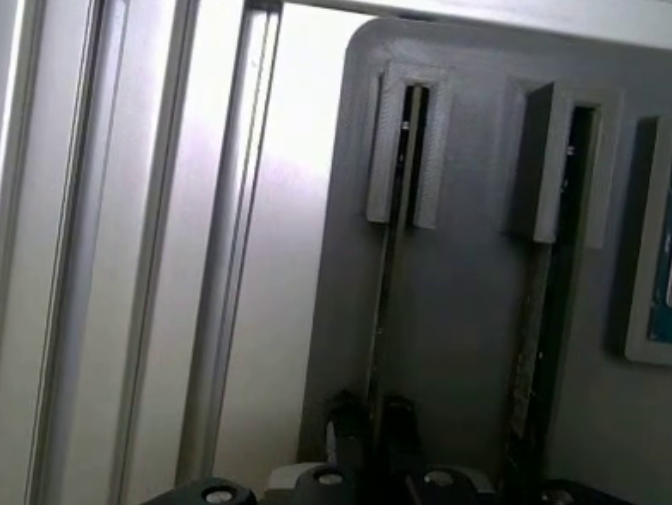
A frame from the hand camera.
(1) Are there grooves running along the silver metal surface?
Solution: Yes, there are.
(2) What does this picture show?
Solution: A close view of a grooved silver metal surface beside a dark grey panel with raised slotted holders, where thin upright boards sit in the slots and dark gripper parts show at the bottom edge.
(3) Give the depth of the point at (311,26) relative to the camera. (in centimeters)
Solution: 17.4
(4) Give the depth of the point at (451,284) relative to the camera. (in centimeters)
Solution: 17.4
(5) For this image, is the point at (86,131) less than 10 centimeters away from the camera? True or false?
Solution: False
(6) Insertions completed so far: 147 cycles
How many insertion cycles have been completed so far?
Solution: 147 cycles have been completed so far.
